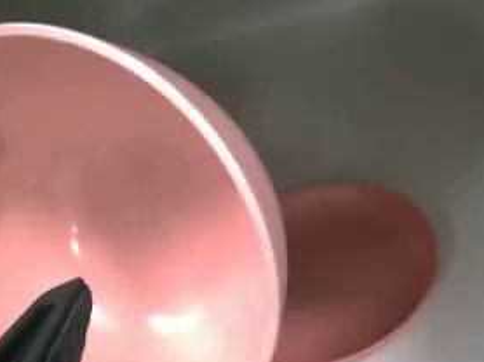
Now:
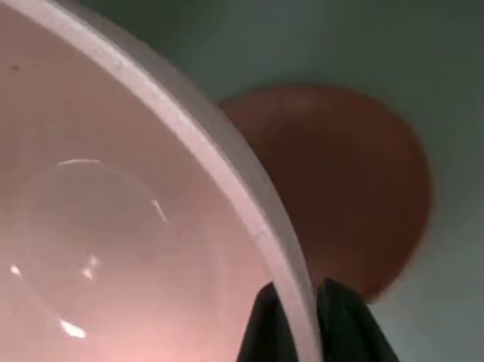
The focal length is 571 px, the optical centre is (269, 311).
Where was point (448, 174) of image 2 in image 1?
[447, 246]
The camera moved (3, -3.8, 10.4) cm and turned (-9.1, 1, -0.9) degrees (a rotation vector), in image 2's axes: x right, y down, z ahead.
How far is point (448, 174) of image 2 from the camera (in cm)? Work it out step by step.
Match in image 1: (447, 246)
Lens distortion: small
With the camera's turn undone = (447, 246) rotated by (9.1, -1, 0.9) degrees = (443, 155)
Disparity in y = 155 - 174 = -19 px
Pixels from centre = 155 - 311 = -156 px
Depth = (focal length * move down - pixels from centre * move ahead) / disparity = (571 * (-3.8) - (-156) * 10.4) / (-19) = (-2169.8 - (-1622.4)) / (-19) = -547.4 / (-19) = 28.8 cm
